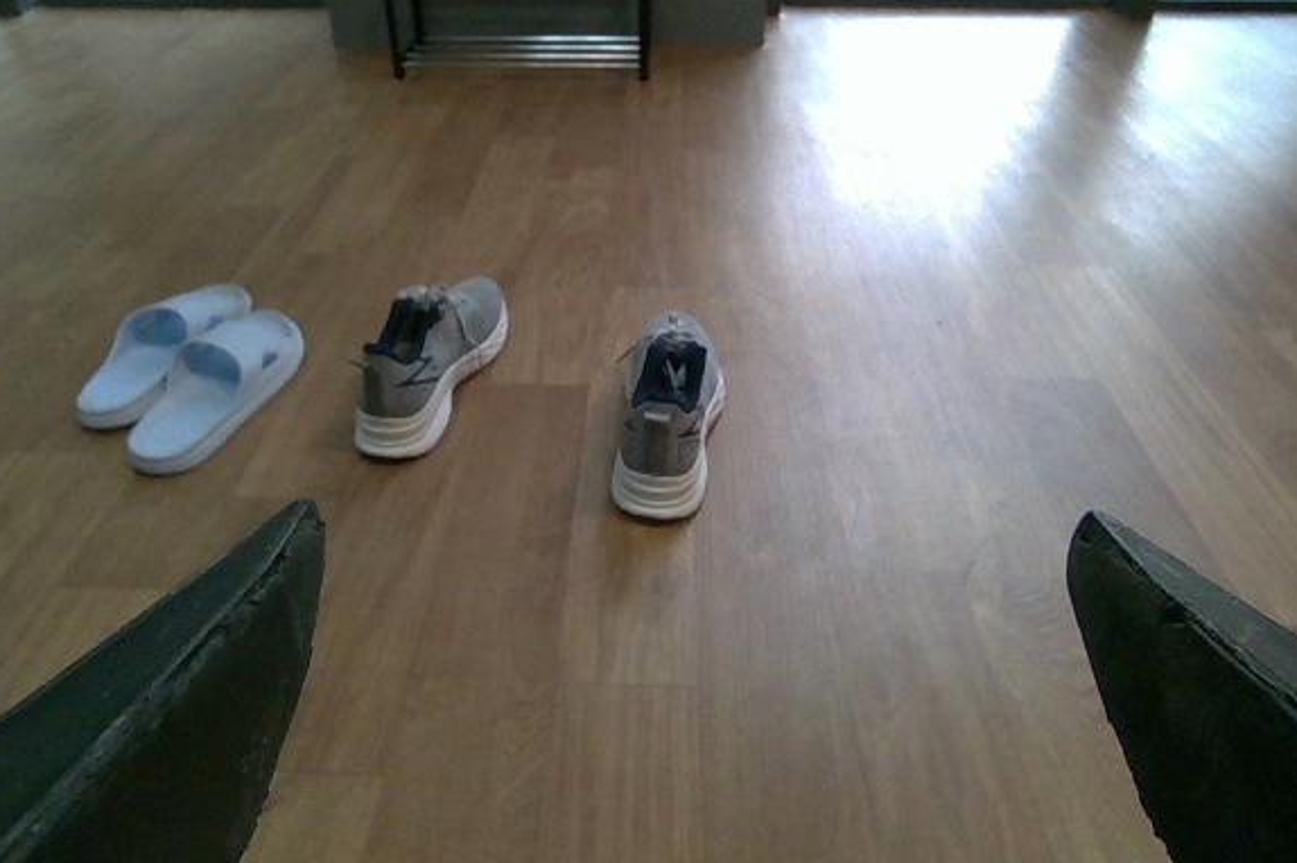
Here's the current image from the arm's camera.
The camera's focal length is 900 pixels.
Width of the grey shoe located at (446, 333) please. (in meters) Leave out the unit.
0.087
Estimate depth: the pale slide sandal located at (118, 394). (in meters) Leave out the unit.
0.887
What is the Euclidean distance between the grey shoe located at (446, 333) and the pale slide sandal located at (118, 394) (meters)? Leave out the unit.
0.333
